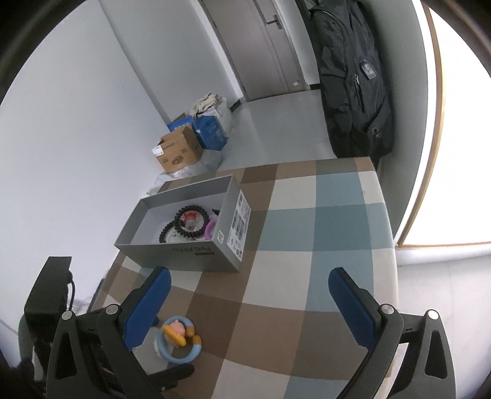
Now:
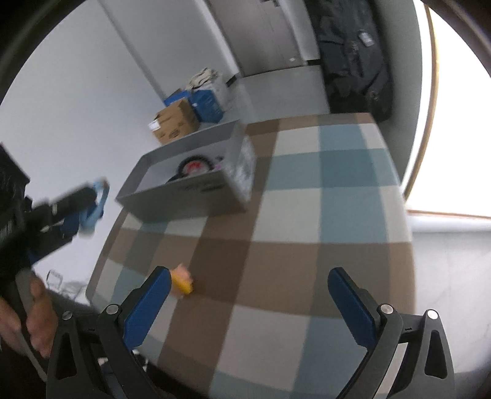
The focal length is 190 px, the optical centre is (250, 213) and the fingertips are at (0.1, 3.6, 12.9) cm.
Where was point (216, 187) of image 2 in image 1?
[209, 253]
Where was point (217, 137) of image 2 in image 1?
[214, 190]
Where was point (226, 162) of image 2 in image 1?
[218, 229]
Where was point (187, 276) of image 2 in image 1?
[182, 331]
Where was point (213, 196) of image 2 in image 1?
[206, 258]
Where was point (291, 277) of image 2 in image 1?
[276, 340]
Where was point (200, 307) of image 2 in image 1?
[193, 358]
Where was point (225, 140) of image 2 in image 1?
[221, 193]
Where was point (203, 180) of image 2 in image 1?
[196, 246]
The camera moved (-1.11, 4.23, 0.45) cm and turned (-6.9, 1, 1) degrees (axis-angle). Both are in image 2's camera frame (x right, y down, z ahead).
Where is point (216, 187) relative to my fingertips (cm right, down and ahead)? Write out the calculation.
Same point in image 1: (209, 253)
Lens distortion: small
With the camera's turn undone = (209, 253) rotated by (6.9, -1, -1) degrees = (207, 230)
Shift in y = 230 - 187 = 43 px
Pixels from centre = 230 - 213 = 17 px
Depth = (focal length * move down - pixels from centre * move ahead) / shift = (190 * 4.23 - 17 * 0.45) / 43 = (803.7 - 7.65) / 43 = 796.05 / 43 = 18.5 cm
Right of the camera = (x - centre x) * depth / focal length = (216 - 250) * 18.5 / 190 = -3.3 cm
Down from the camera = (y - centre y) * depth / focal length = (187 - 213) * 18.5 / 190 = -2.5 cm
Offset = (right, down, depth) - fingertips = (-3.3, -2.5, 18.5) - (0.1, 3.6, 12.9) = (-3.4, -6.1, 5.6) cm
Between the fingers? no
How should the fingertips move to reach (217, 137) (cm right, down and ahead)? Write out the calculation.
Same point in image 1: (214, 190)
Lens distortion: too large to triangulate
Estimated depth ~ 23.9 cm
Right of the camera ~ -4.5 cm
Down from the camera ~ -10.2 cm
Offset = (right, down, depth) - fingertips = (-4.5, -10.2, 23.9) - (0.1, 3.6, 12.9) = (-4.6, -13.8, 11.0) cm
Between the fingers? no
